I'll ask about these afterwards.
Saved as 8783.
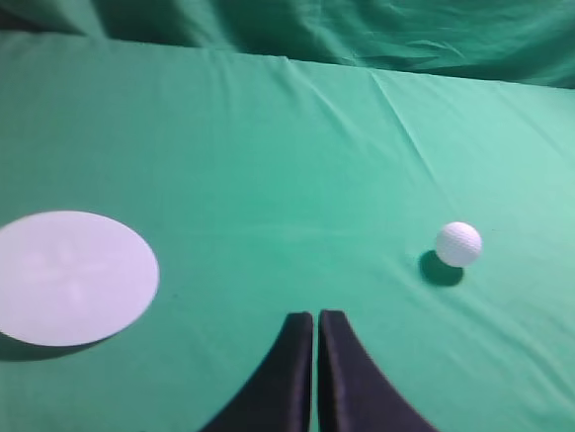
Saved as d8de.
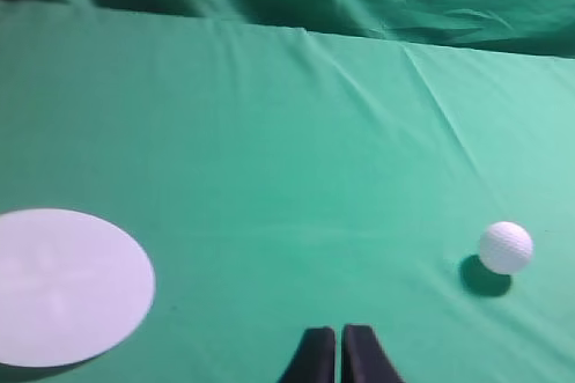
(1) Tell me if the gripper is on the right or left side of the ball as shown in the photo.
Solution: Left
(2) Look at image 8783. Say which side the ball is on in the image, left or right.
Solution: Right
